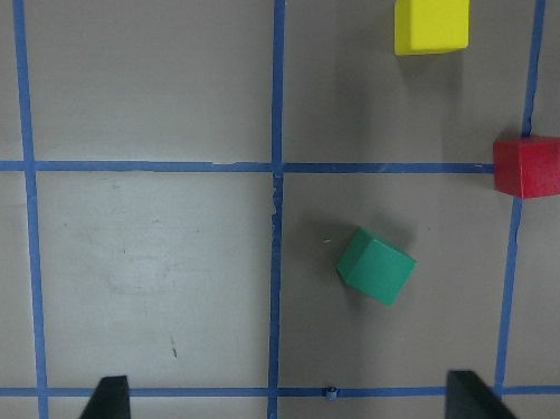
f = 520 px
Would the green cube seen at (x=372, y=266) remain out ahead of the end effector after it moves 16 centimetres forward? Yes.
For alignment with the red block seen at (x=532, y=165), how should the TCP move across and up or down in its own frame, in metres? 0.241 metres right / 0.052 metres up.
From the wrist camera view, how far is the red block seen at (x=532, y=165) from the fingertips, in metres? 0.395 metres.
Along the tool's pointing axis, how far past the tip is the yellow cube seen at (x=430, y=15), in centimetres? 29.6 centimetres.
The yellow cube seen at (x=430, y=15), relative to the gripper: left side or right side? Right.
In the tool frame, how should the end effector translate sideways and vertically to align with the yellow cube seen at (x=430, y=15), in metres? 0.142 metres right / 0.179 metres up.
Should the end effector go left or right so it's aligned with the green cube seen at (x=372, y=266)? Right.
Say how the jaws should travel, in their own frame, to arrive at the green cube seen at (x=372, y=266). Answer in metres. 0.102 metres right / 0.039 metres down / 0.307 metres forward.
